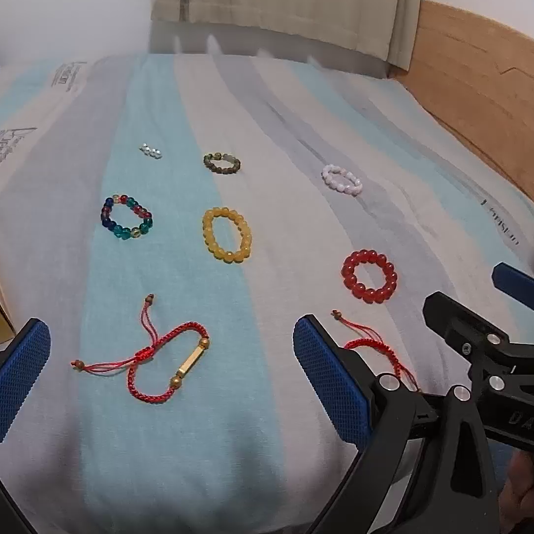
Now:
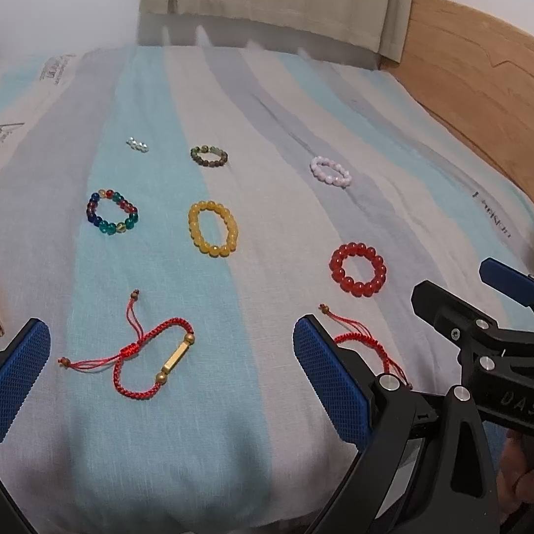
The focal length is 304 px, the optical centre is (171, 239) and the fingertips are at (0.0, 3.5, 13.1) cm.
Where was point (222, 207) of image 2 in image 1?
[236, 213]
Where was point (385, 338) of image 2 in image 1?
[397, 344]
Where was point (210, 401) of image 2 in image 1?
[223, 401]
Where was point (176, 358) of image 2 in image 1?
[190, 362]
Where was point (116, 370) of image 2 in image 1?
[131, 374]
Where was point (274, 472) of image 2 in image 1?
[285, 474]
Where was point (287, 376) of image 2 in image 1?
[298, 375]
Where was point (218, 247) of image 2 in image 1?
[233, 253]
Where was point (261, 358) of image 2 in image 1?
[273, 356]
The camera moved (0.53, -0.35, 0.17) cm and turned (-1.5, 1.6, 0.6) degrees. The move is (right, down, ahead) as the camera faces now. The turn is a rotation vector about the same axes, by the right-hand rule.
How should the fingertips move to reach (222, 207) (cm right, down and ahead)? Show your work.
Same point in image 1: (236, 213)
Lens distortion: small
Corrected for the turn = (236, 213) rotated by (1.5, -1.6, -0.6) degrees = (227, 204)
Parallax in x = 227 - 222 = 5 px, too small to triangulate
Depth by eye ≈ 32.9 cm
Right of the camera = (x - centre x) × depth / focal length = (222 - 171) × 32.9 / 304 = 5.5 cm
Down from the camera = (y - centre y) × depth / focal length = (207 - 239) × 32.9 / 304 = -3.5 cm
From the fingertips = (right, down, depth) - fingertips = (5.5, -3.5, 32.9) - (0.0, 3.5, 13.1) = (5.5, -7.0, 19.8) cm
Between the fingers? no
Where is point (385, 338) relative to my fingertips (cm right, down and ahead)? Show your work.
Same point in image 1: (397, 344)
Lens distortion: too large to triangulate
Depth by eye ≈ 21.9 cm
Right of the camera ≈ 19.9 cm
Down from the camera ≈ 9.2 cm
From the fingertips = (right, down, depth) - fingertips = (19.9, 9.2, 21.9) - (0.0, 3.5, 13.1) = (19.9, 5.7, 8.8) cm
Between the fingers? no
